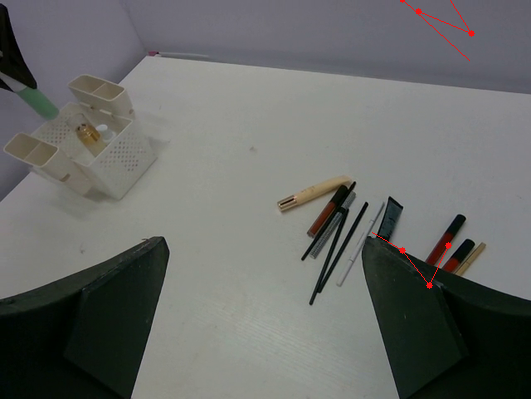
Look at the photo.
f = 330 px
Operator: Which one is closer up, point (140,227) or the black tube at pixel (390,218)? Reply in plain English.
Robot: Looking at point (140,227) and the black tube at pixel (390,218), the camera sits closer to the black tube at pixel (390,218).
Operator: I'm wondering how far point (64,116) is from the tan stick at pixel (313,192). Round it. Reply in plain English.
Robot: From the tan stick at pixel (313,192) to point (64,116) it is 20 in.
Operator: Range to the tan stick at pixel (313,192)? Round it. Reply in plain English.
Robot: The z-distance from the camera to the tan stick at pixel (313,192) is 21 in.
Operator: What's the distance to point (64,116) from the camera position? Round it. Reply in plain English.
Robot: Looking through the camera, point (64,116) is about 25 in away.
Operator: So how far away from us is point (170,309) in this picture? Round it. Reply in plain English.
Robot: The distance between the lens and point (170,309) is 18 in.
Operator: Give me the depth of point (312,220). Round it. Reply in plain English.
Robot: The estimated depth of point (312,220) from the camera is 20 in.
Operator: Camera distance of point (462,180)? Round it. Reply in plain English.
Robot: In camera coordinates, point (462,180) has a depth of 20 in.
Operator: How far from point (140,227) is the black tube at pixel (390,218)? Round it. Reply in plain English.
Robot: Straight-line distance, the black tube at pixel (390,218) to point (140,227): 16 in.
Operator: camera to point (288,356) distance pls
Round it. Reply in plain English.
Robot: The camera's distance to point (288,356) comes out to 16 in.
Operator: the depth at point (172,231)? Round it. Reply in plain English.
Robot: The distance between the lens and point (172,231) is 22 in.
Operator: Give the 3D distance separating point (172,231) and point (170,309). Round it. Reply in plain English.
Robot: Between point (172,231) and point (170,309), the distance is 5 in.
